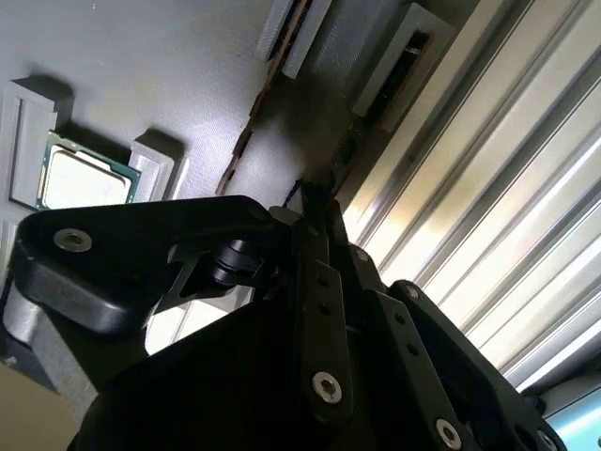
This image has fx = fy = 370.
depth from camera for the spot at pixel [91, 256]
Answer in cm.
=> about 7.1 centimetres
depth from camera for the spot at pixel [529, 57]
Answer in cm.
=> about 13.6 centimetres
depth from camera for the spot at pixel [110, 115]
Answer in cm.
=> about 14.7 centimetres
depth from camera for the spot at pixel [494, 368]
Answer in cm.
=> about 9.2 centimetres
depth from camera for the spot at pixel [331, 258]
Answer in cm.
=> about 11.6 centimetres
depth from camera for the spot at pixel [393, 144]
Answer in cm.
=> about 15.4 centimetres
